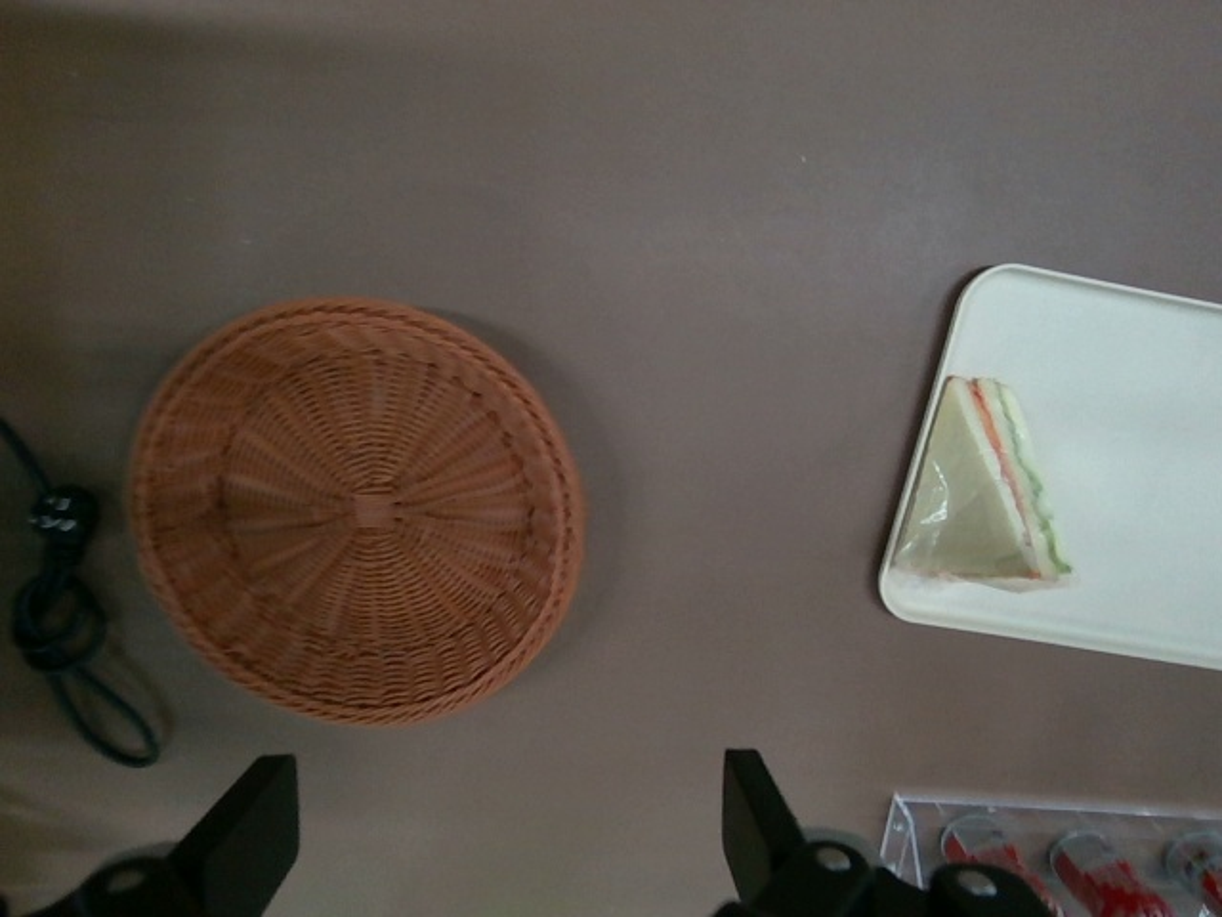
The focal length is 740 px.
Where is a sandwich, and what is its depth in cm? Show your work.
Pixel: (988, 491)
Edges: (980, 581), (1008, 392)
Size in pixels = sqrt((1008 - 980)**2 + (581 - 392)**2) = 191 px
True size ~ 13.6 cm
Distance from the camera = focal length * true size / size in pixels = 740 * 13.6 / 191 = 52.7 cm
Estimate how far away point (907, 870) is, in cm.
60.7
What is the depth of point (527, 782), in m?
0.588
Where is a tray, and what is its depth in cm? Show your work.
Pixel: (1125, 593)
Edges: (1047, 642), (1102, 283)
Size in pixels = sqrt((1102 - 1047)**2 + (642 - 283)**2) = 363 px
True size ~ 27.0 cm
Distance from the camera = focal length * true size / size in pixels = 740 * 27.0 / 363 = 55.0 cm
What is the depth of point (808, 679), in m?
0.575
